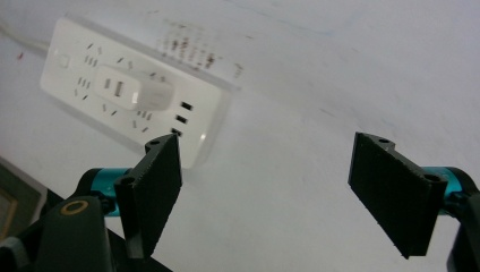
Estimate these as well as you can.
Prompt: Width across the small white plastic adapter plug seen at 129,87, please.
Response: Roughly 3.3 centimeters

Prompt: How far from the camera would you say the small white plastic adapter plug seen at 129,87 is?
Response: Roughly 21.9 centimeters

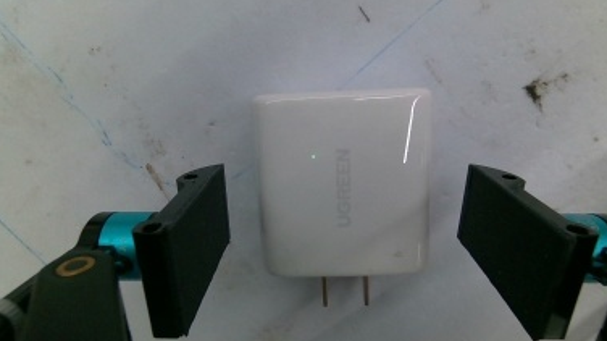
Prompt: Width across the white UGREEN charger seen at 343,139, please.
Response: Roughly 4.3 centimeters

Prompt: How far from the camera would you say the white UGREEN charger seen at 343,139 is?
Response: Roughly 8.7 centimeters

